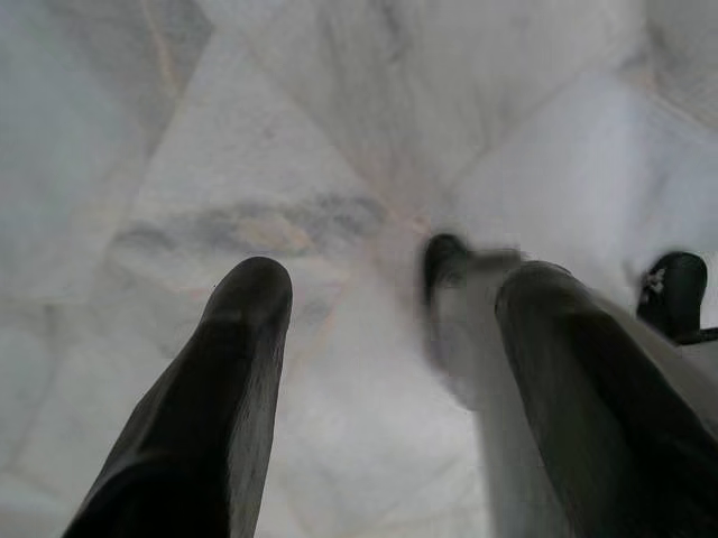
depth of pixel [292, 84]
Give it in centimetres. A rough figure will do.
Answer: About 60 centimetres
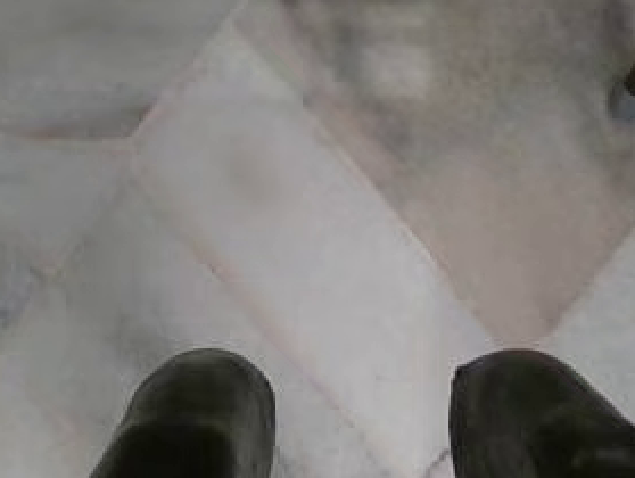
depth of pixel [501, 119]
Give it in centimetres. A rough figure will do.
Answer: About 67 centimetres
